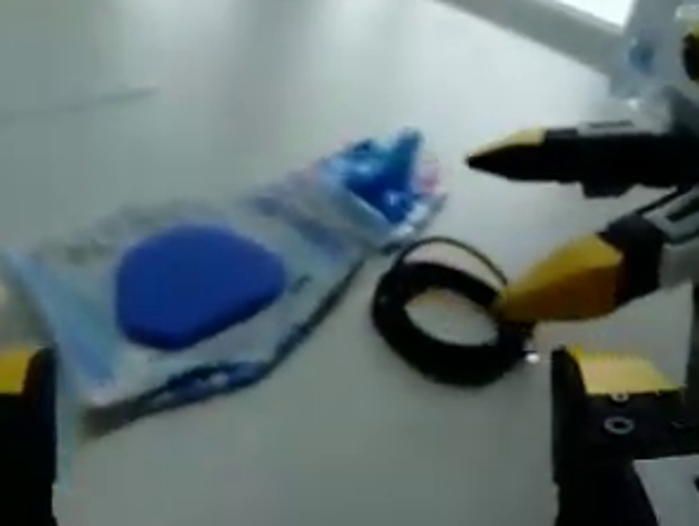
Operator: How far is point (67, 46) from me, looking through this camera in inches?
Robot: Roughly 20 in
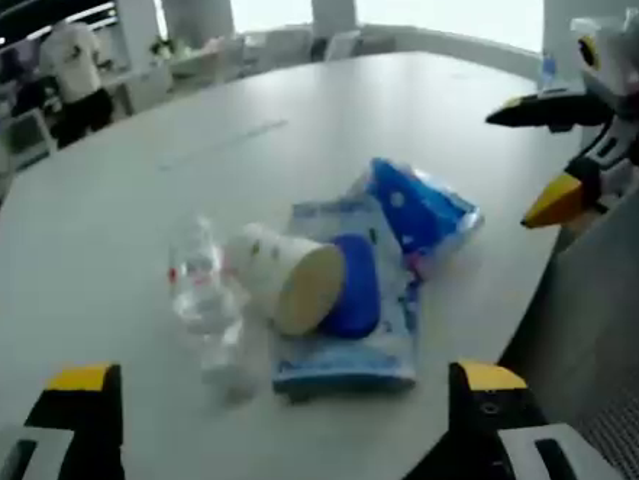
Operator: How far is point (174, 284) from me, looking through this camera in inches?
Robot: Roughly 9 in
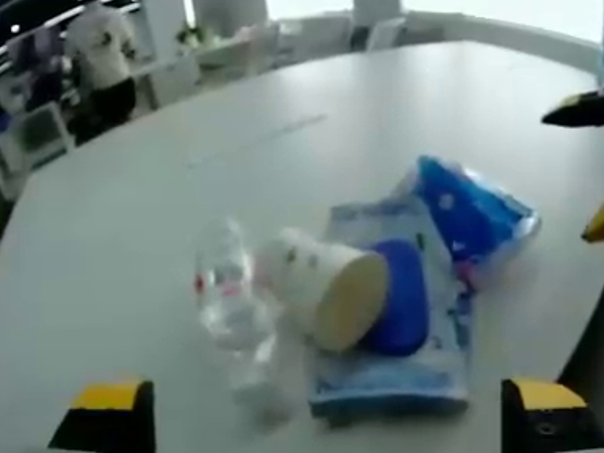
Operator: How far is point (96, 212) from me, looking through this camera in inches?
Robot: Roughly 19 in
